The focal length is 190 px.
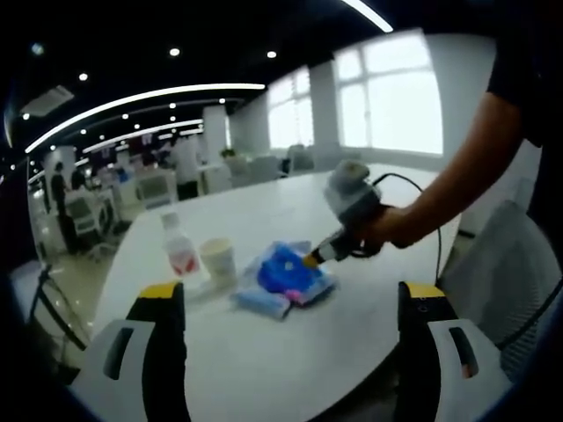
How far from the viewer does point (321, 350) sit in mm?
202

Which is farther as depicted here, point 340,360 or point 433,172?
point 433,172

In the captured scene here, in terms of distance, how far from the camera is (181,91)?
4044 millimetres

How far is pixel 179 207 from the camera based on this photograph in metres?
0.901

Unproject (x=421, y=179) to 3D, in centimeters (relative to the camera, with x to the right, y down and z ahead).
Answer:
(100.8, -19.8, 115.6)

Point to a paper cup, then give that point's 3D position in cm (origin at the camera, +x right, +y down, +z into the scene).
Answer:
(218, 260), at (-13.4, 10.4, 32.5)

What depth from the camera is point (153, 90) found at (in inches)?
112.56

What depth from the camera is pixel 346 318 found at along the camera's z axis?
0.253 metres

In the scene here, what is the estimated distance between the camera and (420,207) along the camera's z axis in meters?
0.191

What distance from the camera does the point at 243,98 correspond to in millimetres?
5270

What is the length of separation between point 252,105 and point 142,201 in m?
4.500

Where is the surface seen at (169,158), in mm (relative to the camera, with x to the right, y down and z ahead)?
(-1805, -709, 2328)

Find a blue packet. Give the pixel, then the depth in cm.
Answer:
(282, 273), 34.1 cm

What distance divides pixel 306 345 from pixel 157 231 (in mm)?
692

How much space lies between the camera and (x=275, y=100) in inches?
166.11

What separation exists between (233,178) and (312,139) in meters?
1.789

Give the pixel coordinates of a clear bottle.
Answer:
[179,251]

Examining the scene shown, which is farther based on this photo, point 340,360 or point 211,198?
point 211,198

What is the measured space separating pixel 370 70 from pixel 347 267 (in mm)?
2987

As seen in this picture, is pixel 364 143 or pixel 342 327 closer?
pixel 342 327

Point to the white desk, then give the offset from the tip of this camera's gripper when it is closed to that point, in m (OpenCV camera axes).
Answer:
(352, 352), offset (0.090, 0.153, 0.066)
